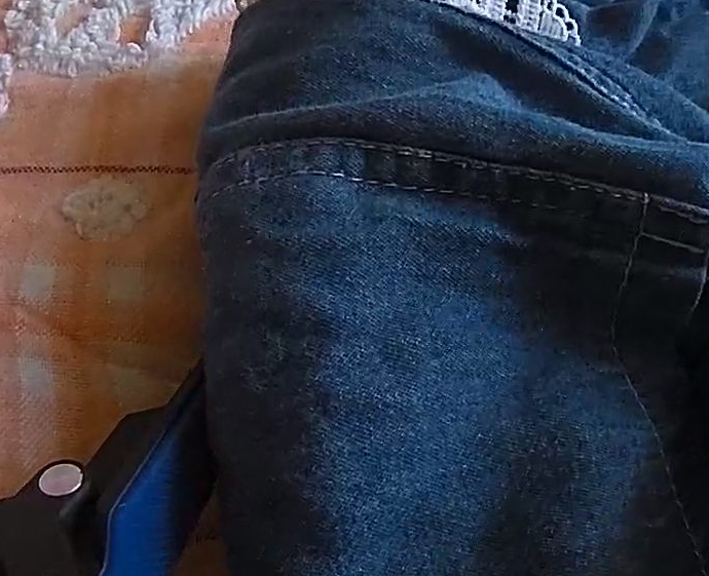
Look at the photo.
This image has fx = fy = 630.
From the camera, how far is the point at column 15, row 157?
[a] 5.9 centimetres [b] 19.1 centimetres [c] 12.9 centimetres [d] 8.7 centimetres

[c] 12.9 centimetres

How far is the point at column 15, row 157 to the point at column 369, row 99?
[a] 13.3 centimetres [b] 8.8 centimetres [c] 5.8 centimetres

[b] 8.8 centimetres

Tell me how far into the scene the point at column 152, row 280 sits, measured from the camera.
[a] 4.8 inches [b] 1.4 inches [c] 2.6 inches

[a] 4.8 inches

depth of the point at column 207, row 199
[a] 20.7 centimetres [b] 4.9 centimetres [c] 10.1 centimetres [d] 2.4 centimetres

[c] 10.1 centimetres

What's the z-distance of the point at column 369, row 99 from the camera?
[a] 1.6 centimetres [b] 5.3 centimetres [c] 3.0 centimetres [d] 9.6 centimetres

[d] 9.6 centimetres

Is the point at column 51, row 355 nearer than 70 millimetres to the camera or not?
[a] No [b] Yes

[a] No

